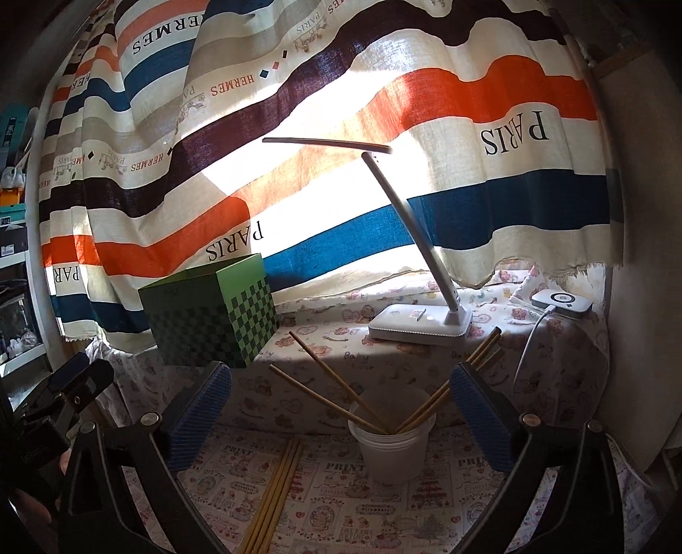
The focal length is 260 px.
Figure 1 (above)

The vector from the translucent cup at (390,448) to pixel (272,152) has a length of 17.7 inches.
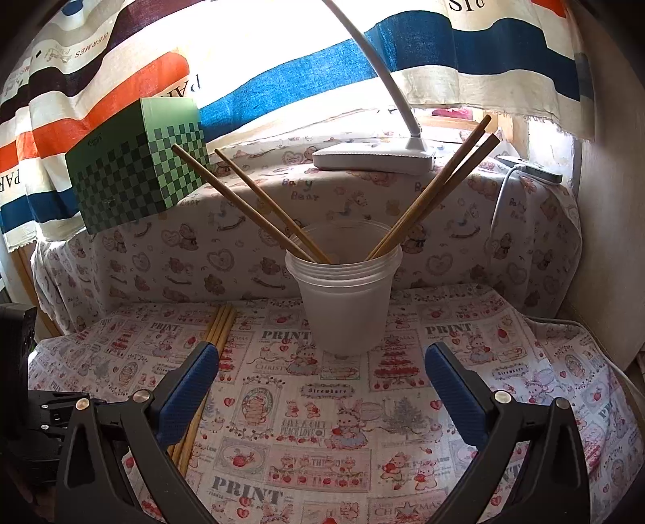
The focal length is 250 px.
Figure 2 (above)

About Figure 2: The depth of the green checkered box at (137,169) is 7.6 inches.
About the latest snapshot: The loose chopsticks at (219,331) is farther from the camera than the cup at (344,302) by 3.0 inches.
